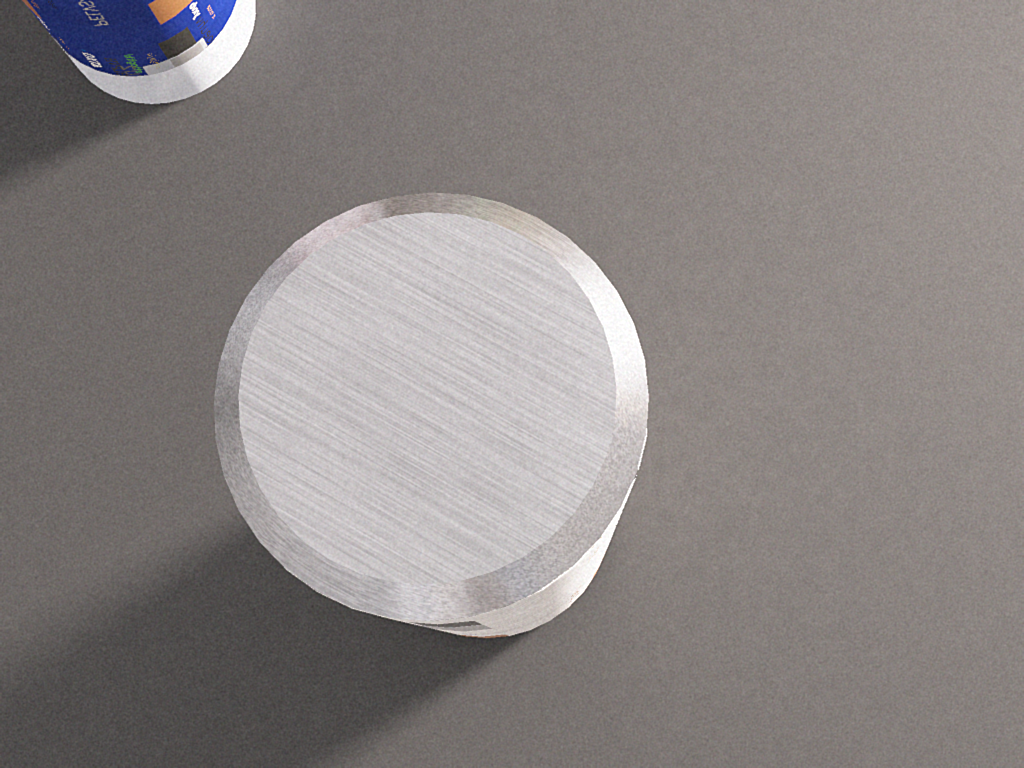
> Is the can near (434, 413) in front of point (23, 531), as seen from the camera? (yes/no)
Yes.
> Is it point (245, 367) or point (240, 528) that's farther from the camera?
Point (240, 528).
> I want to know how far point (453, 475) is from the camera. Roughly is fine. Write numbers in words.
One hundred fifty-four millimetres.
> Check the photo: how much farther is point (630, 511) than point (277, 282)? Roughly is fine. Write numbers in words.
One hundred twenty-six millimetres.
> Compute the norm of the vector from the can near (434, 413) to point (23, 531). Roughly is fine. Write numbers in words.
One hundred sixty-nine millimetres.
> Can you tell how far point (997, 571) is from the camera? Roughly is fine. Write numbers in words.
Two hundred eighty-one millimetres.
